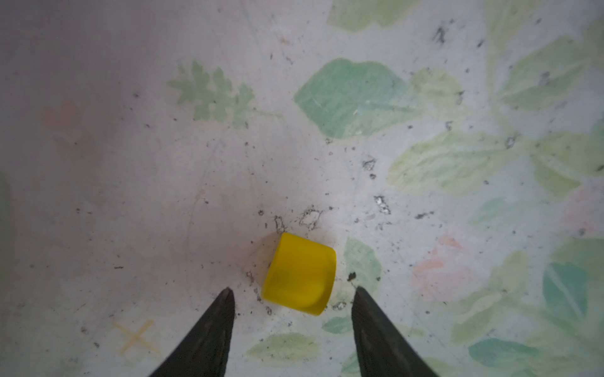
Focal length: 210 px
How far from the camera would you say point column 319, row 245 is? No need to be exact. 0.11 meters
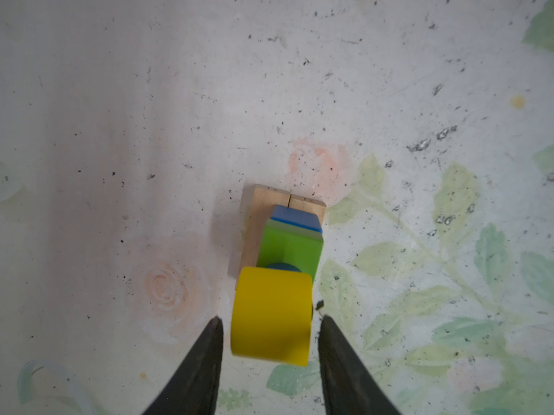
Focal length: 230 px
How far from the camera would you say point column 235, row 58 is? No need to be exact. 0.15 meters
